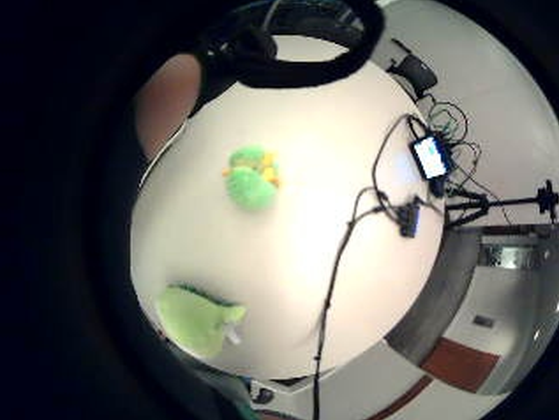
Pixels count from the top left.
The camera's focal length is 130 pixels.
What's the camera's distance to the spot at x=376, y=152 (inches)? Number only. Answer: 8.5
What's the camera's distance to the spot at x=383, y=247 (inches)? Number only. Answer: 7.8
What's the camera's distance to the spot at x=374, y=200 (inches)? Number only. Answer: 8.5
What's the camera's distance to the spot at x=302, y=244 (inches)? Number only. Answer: 8.1
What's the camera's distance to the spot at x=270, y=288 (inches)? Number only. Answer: 8.0
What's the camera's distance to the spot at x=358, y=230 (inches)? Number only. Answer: 8.2
